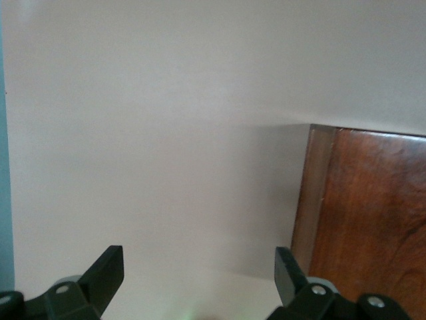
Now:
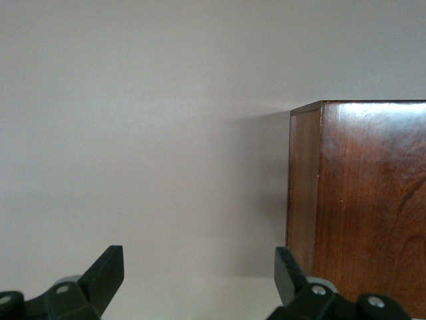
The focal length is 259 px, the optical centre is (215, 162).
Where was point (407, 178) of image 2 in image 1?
[414, 213]
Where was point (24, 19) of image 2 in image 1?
[70, 13]
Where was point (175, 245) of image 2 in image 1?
[185, 237]
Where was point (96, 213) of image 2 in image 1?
[117, 198]
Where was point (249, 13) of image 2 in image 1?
[281, 20]
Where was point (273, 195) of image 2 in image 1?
[284, 203]
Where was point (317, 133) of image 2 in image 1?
[327, 157]
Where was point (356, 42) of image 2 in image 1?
[390, 59]
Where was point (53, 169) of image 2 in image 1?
[84, 153]
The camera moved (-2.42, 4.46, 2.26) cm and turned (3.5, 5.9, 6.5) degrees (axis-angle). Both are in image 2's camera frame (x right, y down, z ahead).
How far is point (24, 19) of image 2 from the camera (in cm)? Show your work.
In image 1: (70, 13)
Lens distortion: small
With the camera's turn undone = (70, 13) rotated by (-3.5, -5.9, -6.5) degrees = (22, 43)
Disparity in y = 43 - 19 = 24 px
Pixels from centre = 43 - 162 = -119 px
Depth = (focal length × move down - pixels from centre × move ahead) / disparity = (259 × 4.46 - (-119) × 2.26) / 24 = (1155.14 - (-268.94)) / 24 = 1424.08 / 24 = 59.3 cm
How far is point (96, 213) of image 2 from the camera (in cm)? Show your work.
In image 1: (117, 198)
Lens distortion: small
With the camera's turn undone = (117, 198) rotated by (-3.5, -5.9, -6.5) degrees = (90, 229)
Disparity in y = 229 - 213 = 16 px
Pixels from centre = 229 - 162 = 67 px
Depth = (focal length × move down - pixels from centre × move ahead) / disparity = (259 × 4.46 - 67 × 2.26) / 16 = (1155.14 - 151.42) / 16 = 1003.72 / 16 = 62.7 cm
